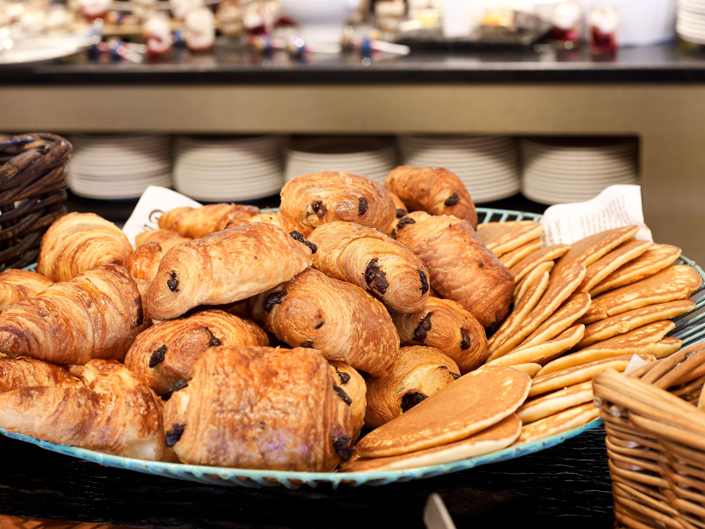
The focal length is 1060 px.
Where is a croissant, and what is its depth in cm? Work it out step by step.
Location: (260, 412)
Edges: (164, 408), (350, 416)
Apparent size = √((350 − 164)² + (416 − 408)²) = 186 px
Physical size ≈ 9.1 cm
Distance from the camera = focal length × physical size / apparent size = 1060 × 9.1 / 186 = 51.9 cm
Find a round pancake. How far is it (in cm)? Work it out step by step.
Location: (445, 451)
Edges: (340, 471), (520, 432)
Apparent size = √((520 − 340)² + (471 − 432)²) = 184 px
Physical size ≈ 8.9 cm
Distance from the camera = focal length × physical size / apparent size = 1060 × 8.9 / 184 = 51.3 cm
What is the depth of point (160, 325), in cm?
56.9
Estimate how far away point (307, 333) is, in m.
0.56
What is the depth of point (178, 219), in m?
0.71
